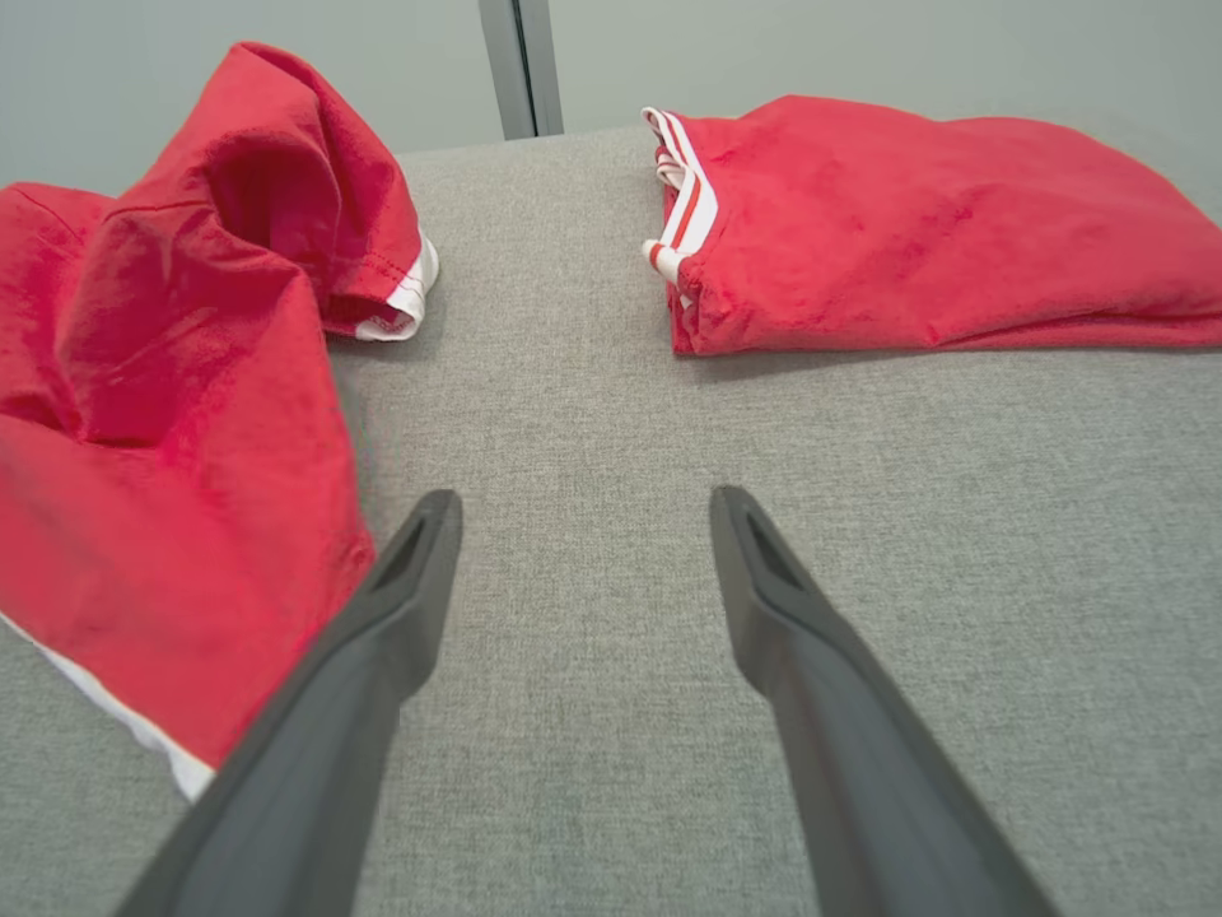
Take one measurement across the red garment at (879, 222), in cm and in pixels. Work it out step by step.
Physical size ≈ 20.4 cm
Edges: (664, 226), (1205, 218)
Size in pixels = √((1205 − 664)² + (226 − 218)²) = 541 px
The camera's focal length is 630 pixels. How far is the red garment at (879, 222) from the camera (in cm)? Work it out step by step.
Distance = focal length × physical size ÷ size in pixels = 630 × 20.4 ÷ 541 = 23.8 cm
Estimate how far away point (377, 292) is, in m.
0.237
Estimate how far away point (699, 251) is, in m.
0.229
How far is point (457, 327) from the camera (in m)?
0.265
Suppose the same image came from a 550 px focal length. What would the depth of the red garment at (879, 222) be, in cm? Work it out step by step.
Distance = focal length × physical size ÷ size in pixels = 550 × 20.4 ÷ 541 = 20.7 cm
